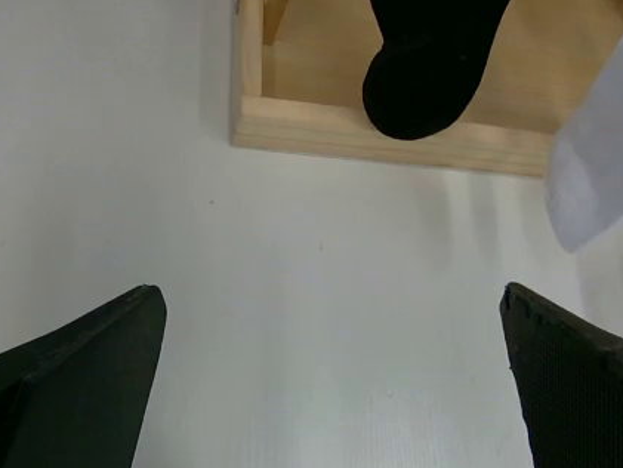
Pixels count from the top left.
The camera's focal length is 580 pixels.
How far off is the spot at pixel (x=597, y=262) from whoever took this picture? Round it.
approx. 0.50 m
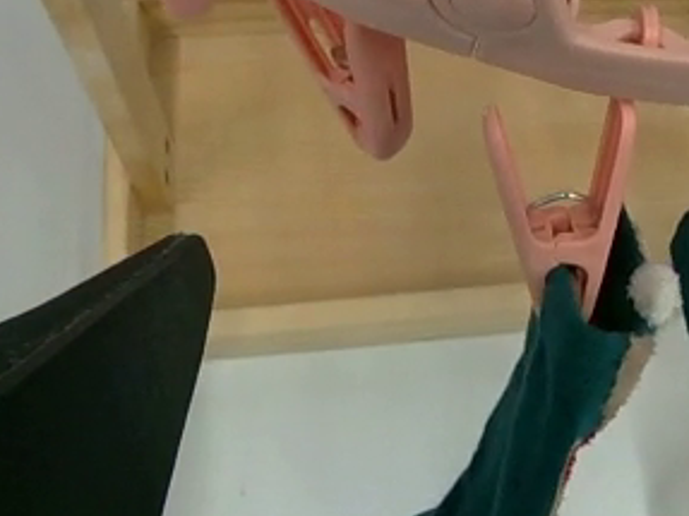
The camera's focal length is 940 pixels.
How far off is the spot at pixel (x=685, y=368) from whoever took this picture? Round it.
approx. 0.57 m
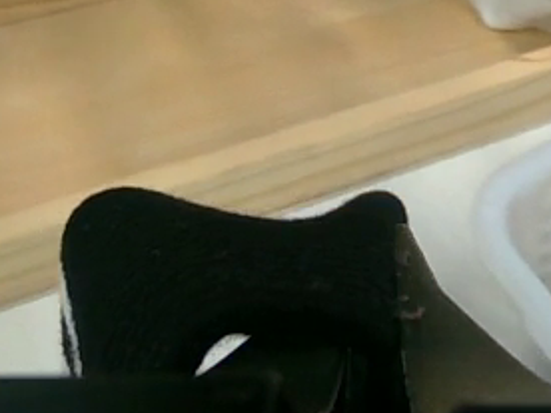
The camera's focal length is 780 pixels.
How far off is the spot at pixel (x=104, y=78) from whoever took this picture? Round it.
approx. 0.51 m
